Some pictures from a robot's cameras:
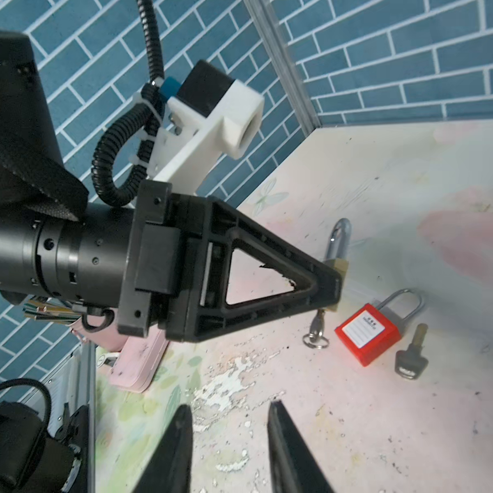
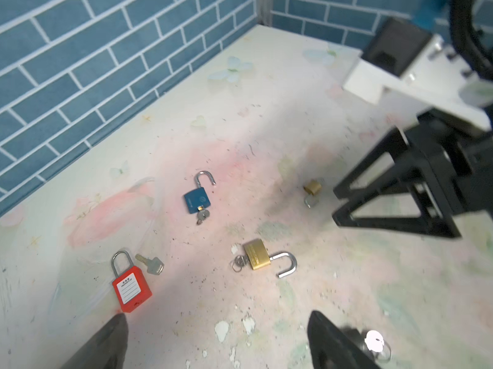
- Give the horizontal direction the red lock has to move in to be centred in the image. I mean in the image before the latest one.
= left
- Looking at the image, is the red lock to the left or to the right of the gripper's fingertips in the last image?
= left
